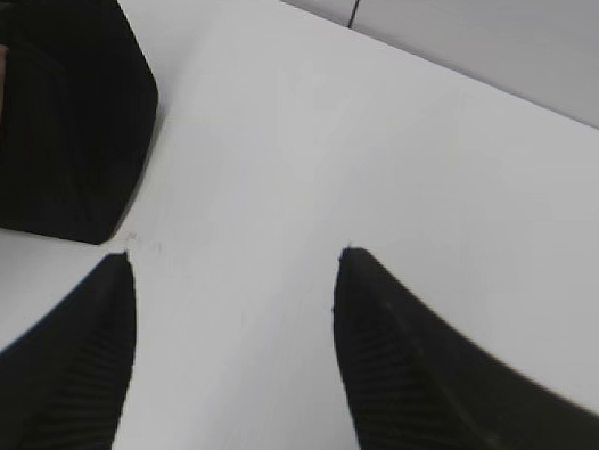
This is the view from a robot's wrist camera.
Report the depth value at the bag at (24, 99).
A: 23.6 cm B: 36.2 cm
B
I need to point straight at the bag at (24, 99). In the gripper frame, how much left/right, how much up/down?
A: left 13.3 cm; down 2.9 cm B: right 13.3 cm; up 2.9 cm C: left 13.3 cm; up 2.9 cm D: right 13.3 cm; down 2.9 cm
A
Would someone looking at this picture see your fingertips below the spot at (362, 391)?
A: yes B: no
B
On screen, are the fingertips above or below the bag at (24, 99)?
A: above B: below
B
